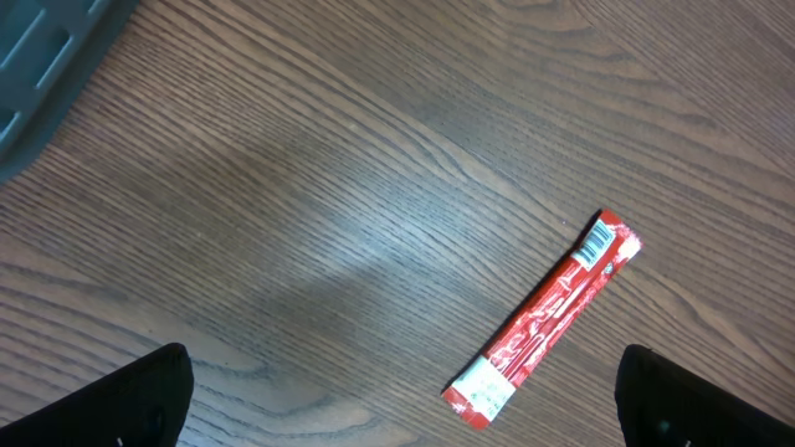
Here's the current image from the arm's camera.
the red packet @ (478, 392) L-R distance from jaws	5 cm to the right
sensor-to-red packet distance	23 cm
